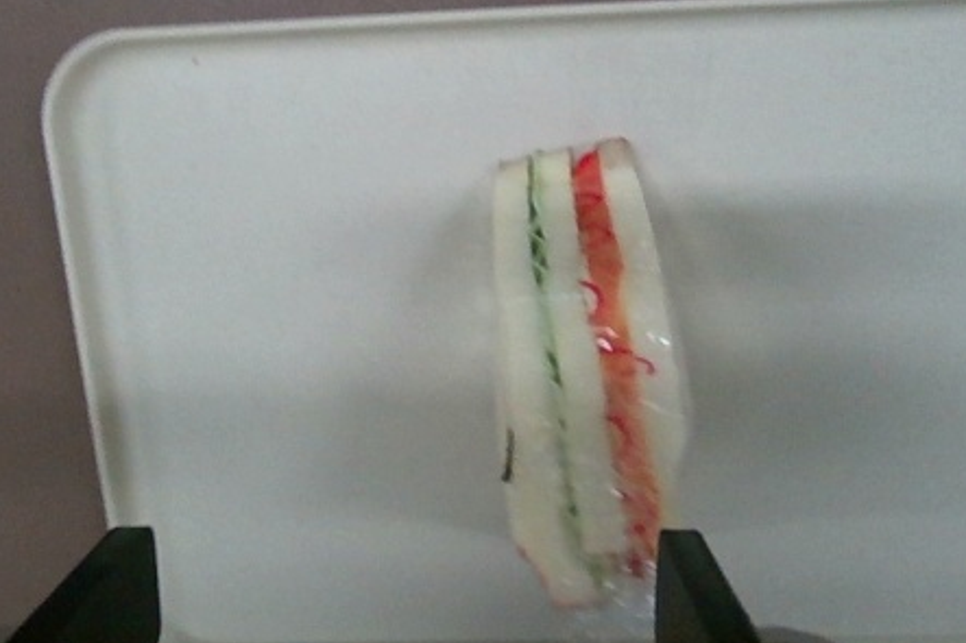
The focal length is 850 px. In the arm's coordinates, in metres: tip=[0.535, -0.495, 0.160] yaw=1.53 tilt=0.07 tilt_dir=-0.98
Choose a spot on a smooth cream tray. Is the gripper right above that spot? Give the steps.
Smooth cream tray: at (275, 214)
Going straight down, the gripper lands at: (464, 325)
Gap right in the image ≈ -0.068 m
Gap up in the image ≈ 0.042 m
Image right, in the arm's axes = (cos(yaw), sin(yaw)) = (cos(1.53), sin(1.53)) = (0.041, 0.999)
Image up, in the arm's axes = (-sin(yaw), cos(yaw)) = (-0.999, 0.041)
Move = gap right · image right + gap up · image up = -0.068 · (0.041, 0.999) + 0.042 · (-0.999, 0.041) = (-0.045, -0.066) m
New position = tip + move = (0.535, -0.495) + (-0.045, -0.066) = (0.490, -0.561) m
Distance to move = √((-0.045)² + (-0.066)²) = 0.080 m
Lined up (within 0.02 m)? 0.080 ≥ 0.02, so no
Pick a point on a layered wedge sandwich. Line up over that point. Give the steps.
Layered wedge sandwich: at (587, 380)
Going straight down, the gripper lands at: (464, 325)
Gap right in the image ≈ 0.041 m
Gap up in the image ≈ -0.002 m
Image right, in the arm's axes = (cos(yaw), sin(yaw)) = (cos(1.53), sin(1.53)) = (0.041, 0.999)
Image up, in the arm's axes = (-sin(yaw), cos(yaw)) = (-0.999, 0.041)
Move = gap right · image right + gap up · image up = 0.041 · (0.041, 0.999) + (-0.002) · (-0.999, 0.041) = (0.004, 0.041) m
New position = tip + move = (0.535, -0.495) + (0.004, 0.041) = (0.539, -0.454) m
Distance to move = √(0.004² + 0.041²) = 0.041 m
Lined up already (within 0.02 m)? 0.041 ≥ 0.02, so no
